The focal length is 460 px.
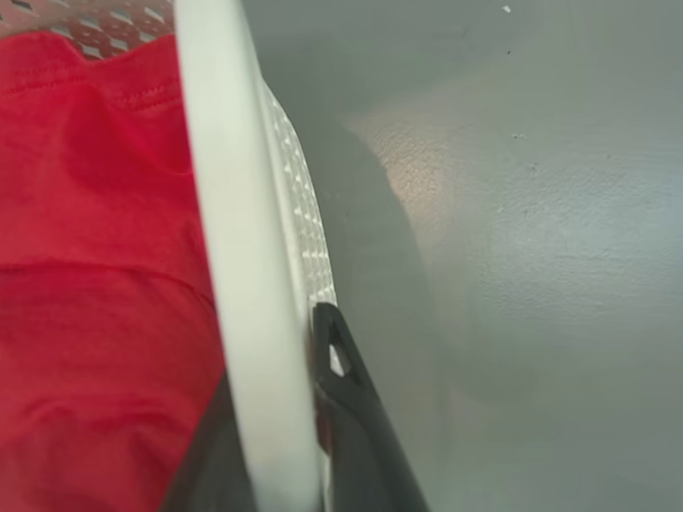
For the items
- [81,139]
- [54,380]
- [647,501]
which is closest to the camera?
[54,380]

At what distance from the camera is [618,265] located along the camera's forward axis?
0.199 m

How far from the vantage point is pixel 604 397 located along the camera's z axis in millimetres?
197

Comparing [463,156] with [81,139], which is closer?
[81,139]

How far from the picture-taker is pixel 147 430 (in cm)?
10.2

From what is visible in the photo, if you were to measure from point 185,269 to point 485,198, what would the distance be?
0.141m

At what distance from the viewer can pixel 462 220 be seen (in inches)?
8.43

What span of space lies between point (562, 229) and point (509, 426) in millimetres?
89

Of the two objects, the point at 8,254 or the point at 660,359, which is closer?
the point at 8,254

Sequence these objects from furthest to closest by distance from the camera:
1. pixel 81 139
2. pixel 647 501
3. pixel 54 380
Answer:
pixel 647 501 > pixel 81 139 > pixel 54 380

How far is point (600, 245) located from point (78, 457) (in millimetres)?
204

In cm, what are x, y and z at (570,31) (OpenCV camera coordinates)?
(9.4, -9.3, 20.6)

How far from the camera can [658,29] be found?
19.9 centimetres

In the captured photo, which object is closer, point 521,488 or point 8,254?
point 8,254

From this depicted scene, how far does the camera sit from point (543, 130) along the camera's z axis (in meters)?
0.208

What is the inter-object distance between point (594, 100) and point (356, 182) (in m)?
0.104

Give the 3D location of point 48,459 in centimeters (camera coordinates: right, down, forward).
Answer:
(-6.8, 4.7, 9.8)

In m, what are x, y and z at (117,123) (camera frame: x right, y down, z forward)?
(-0.069, -0.041, 0.142)

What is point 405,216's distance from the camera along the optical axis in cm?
22.0

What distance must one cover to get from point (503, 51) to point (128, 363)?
196 mm

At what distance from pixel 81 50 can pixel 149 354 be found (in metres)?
0.111

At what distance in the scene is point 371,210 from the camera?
0.731ft

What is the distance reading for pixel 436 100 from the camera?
0.716ft
